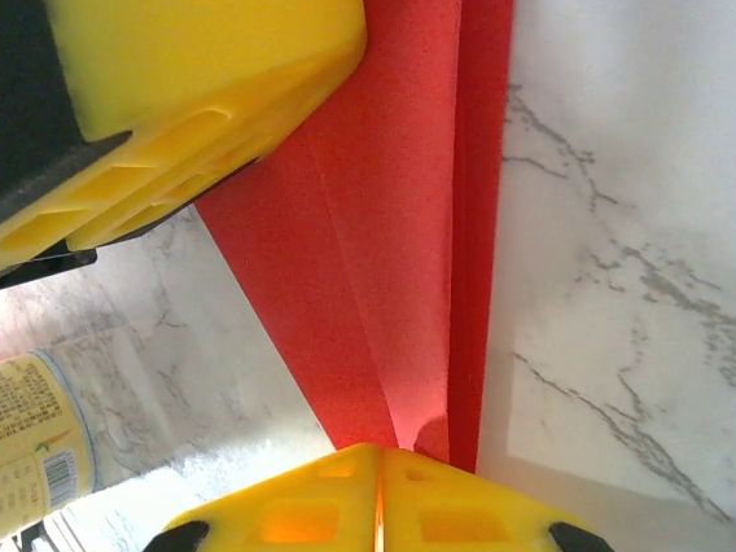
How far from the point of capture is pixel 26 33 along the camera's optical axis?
0.046 meters

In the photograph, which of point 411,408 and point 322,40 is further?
point 411,408

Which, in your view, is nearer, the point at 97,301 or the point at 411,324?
the point at 411,324

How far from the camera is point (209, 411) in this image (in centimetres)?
14.9

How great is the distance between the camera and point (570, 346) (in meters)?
0.074

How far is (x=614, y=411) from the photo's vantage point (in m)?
0.072

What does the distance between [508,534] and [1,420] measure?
21.8 cm

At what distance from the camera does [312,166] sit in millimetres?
97

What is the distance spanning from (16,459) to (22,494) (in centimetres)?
1.5

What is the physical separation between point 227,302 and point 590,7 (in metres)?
0.100

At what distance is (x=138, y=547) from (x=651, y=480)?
0.729ft

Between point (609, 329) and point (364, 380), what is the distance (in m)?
0.049

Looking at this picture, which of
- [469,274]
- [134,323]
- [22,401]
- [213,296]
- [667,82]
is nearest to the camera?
[667,82]

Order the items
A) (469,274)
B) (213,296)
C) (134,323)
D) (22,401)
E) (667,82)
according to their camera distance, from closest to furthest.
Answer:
(667,82), (469,274), (213,296), (134,323), (22,401)

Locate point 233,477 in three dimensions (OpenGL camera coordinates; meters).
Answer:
(-0.039, -0.059, -0.149)

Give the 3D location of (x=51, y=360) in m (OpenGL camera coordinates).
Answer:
(-0.143, -0.038, -0.231)

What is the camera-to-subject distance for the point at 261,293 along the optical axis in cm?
11.7

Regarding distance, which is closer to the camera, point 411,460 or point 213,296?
point 411,460

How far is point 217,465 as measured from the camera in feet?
0.505

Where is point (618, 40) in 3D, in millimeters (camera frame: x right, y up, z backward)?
(30, 28, -60)

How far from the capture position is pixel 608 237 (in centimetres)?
6.7

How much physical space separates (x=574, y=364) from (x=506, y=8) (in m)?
0.050

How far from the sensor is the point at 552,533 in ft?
0.199
